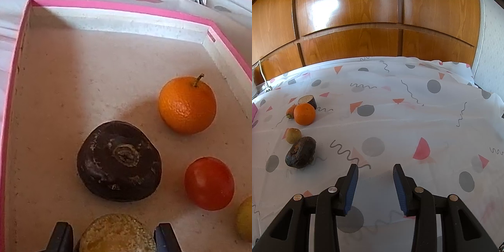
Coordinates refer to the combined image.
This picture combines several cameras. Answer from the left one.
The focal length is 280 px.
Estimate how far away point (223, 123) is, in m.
0.21
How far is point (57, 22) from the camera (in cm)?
23.2
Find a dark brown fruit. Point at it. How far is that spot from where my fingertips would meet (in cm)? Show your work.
Where the fingertips would meet: at (111, 230), depth: about 13.1 cm
Dark brown fruit: at (118, 168), depth: about 13.6 cm
Forward = object depth - fingertip depth = 13.6 - 13.1 = 0.5 cm
Right of the fingertips: about 0.4 cm
Down from the fingertips: about -2.9 cm
Distance = sqrt(forward^2 + right^2 + down^2) = sqrt(0.5^2 + 0.4^2 + (-2.9)^2) = 3.0 cm
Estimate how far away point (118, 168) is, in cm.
13.6
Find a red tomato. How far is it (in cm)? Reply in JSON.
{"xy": [209, 182], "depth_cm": 14.3}
